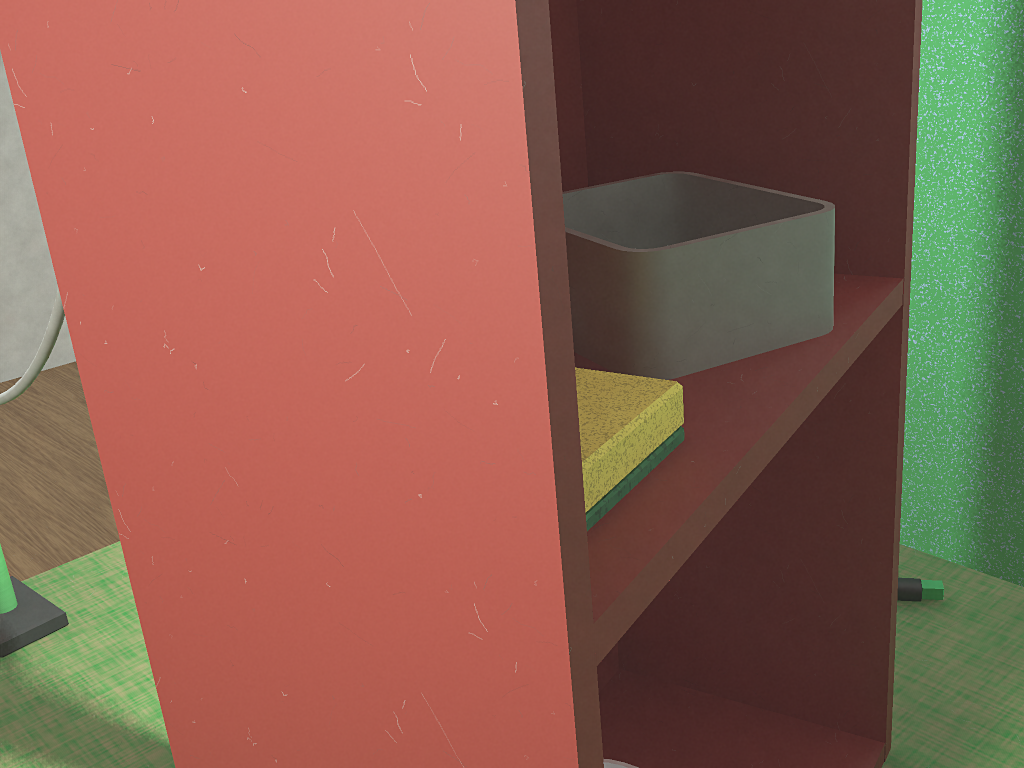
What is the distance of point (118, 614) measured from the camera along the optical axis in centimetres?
95.0

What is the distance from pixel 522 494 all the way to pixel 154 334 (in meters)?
0.14

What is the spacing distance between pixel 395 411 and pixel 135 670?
25.72 inches

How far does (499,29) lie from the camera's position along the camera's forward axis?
0.824 feet

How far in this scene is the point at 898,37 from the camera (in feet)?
1.81

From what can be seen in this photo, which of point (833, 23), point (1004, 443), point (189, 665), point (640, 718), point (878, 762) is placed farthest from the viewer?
point (1004, 443)

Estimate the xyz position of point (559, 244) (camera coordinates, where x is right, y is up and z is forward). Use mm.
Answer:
(12, 34, 276)

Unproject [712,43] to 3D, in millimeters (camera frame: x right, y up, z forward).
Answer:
(107, 181, 600)

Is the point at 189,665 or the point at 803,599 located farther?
the point at 803,599

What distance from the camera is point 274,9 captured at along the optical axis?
0.28 metres

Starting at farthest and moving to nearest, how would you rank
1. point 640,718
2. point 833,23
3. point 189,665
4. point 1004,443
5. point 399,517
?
point 1004,443 → point 640,718 → point 833,23 → point 189,665 → point 399,517

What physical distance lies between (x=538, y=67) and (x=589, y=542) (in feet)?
0.54

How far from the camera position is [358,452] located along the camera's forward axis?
32.4 cm

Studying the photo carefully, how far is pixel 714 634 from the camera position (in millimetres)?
740

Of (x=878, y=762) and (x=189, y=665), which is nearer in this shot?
(x=189, y=665)

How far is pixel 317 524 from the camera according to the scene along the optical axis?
34.5 centimetres

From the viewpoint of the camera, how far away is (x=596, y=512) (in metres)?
0.37

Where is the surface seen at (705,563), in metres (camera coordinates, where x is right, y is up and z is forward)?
(0.124, -0.115, 0.724)

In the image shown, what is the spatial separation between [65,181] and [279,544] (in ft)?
0.43

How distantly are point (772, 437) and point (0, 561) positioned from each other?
0.73m

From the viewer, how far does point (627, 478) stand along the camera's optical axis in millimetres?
391

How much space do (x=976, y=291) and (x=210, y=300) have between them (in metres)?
0.86

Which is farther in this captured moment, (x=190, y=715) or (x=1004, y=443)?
(x=1004, y=443)
